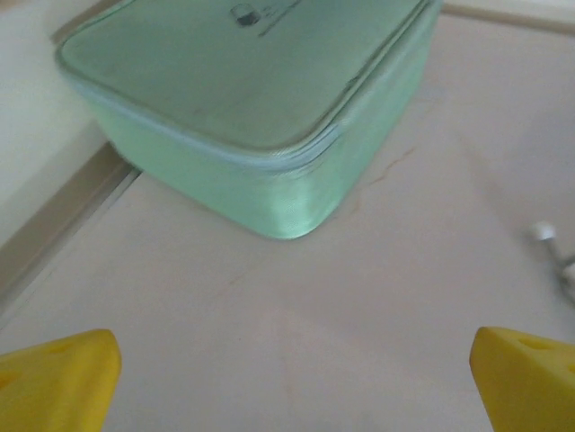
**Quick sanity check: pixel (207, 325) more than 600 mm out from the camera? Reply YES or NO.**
NO

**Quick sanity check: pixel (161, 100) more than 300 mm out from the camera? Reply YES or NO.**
NO

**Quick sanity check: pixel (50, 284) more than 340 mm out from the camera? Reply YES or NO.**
NO

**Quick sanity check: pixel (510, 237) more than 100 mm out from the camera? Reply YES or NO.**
YES

